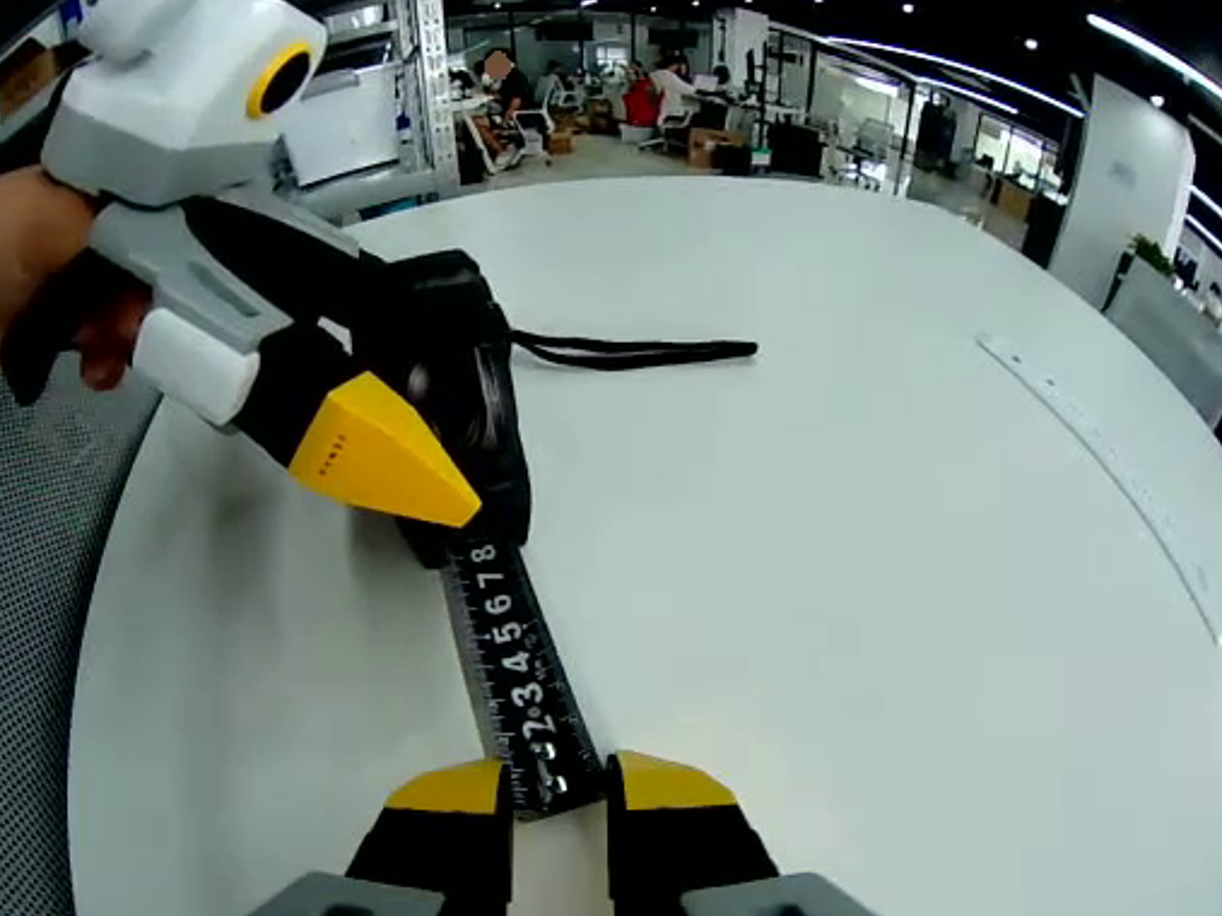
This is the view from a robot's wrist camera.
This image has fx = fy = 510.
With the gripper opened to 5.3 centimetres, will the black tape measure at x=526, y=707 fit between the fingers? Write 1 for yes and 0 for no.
1
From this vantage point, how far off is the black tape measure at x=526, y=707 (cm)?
Approx. 12.1 centimetres.
